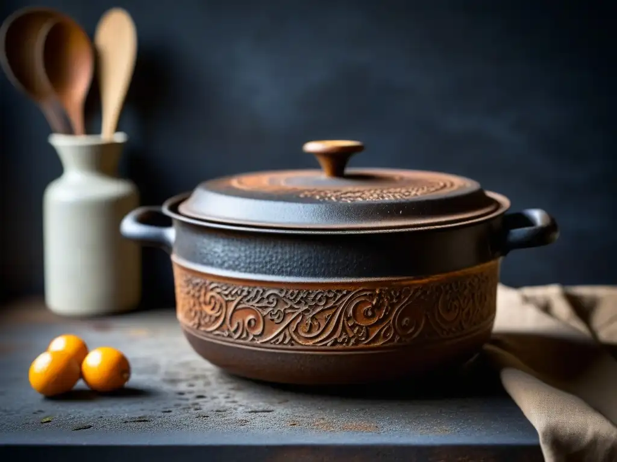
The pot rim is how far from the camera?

Roughly 98 centimetres

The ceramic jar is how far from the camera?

Roughly 124 centimetres

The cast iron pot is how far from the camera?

Roughly 96 centimetres

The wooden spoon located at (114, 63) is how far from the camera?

Roughly 127 centimetres

